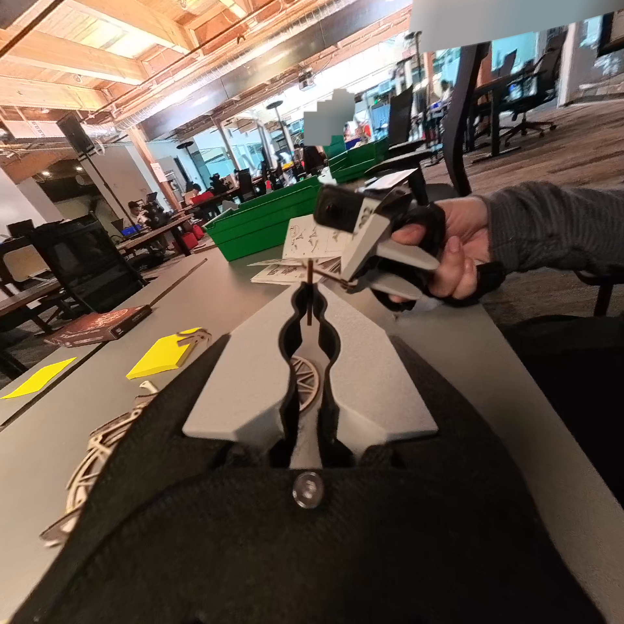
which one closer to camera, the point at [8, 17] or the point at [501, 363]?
point at [501, 363]

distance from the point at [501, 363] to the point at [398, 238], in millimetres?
113

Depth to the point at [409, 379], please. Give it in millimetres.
79

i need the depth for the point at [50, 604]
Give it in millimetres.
40

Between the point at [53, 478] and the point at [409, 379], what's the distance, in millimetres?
330

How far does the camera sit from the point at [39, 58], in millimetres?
3628

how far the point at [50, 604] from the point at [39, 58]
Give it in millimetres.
6283

